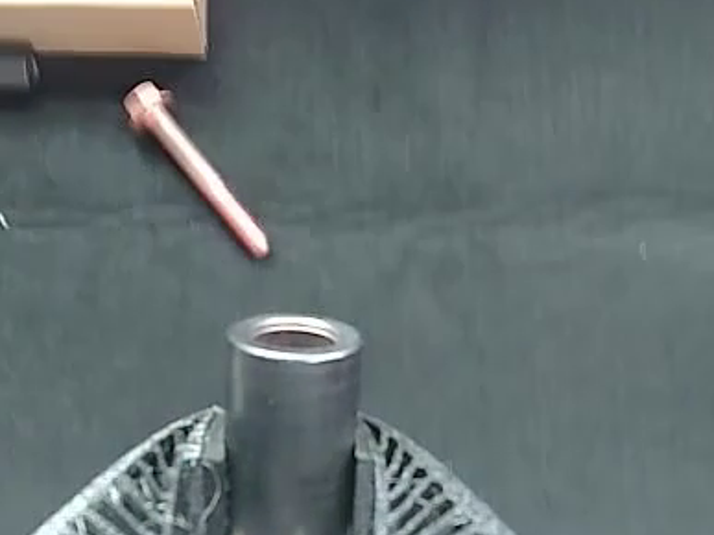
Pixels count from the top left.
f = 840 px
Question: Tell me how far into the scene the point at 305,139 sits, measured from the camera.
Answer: 34.2 centimeters

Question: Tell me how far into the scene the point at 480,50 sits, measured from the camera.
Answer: 35.9 centimeters

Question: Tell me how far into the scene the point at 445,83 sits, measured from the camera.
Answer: 35.3 centimeters

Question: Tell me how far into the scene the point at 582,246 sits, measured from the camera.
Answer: 34.1 centimeters

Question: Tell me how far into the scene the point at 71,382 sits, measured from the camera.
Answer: 30.9 centimeters

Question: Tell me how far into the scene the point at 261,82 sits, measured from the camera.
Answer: 34.7 centimeters

